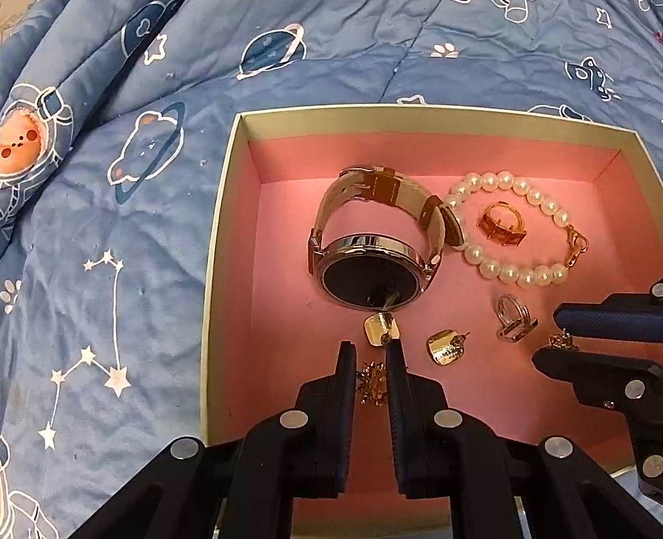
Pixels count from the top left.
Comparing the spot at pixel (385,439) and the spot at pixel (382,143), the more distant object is the spot at pixel (382,143).
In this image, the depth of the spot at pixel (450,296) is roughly 15 cm.
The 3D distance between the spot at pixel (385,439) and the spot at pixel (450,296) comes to 7 cm.
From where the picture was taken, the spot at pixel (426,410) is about 8 cm away.
